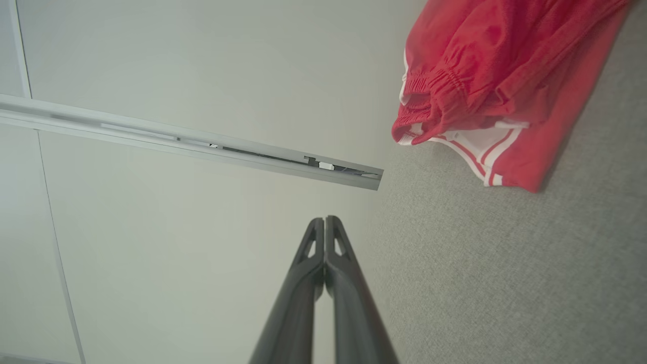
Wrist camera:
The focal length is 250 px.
the surface at 126,317 depth:
894 mm
distance the surface at 588,80 to the surface at 126,317:
1264 mm
d_depth(the surface at 78,148, the surface at 482,286):
503 mm
camera depth of the surface at 240,84:
666 mm
camera proximity the surface at 95,254 vs the surface at 295,30:
the surface at 295,30
